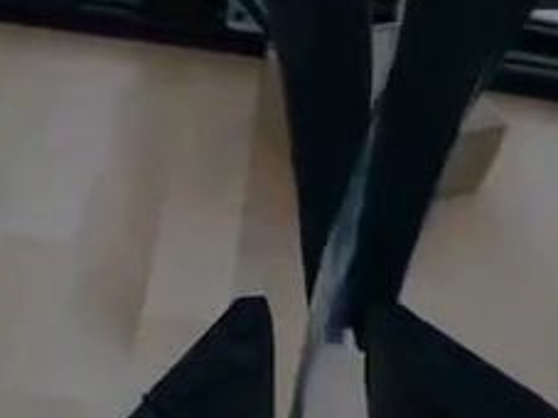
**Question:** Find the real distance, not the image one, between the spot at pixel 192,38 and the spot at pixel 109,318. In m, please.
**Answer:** 0.232 m.

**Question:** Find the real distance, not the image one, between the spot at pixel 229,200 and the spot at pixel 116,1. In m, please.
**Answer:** 0.184 m.

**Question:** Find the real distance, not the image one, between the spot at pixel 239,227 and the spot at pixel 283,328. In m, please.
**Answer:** 0.069 m.

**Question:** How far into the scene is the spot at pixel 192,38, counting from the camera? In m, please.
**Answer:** 0.543 m.

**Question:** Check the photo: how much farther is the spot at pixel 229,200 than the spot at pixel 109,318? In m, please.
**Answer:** 0.065 m.

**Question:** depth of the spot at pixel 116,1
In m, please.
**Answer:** 0.541 m.

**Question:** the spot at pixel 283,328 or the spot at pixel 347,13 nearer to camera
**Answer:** The spot at pixel 347,13.

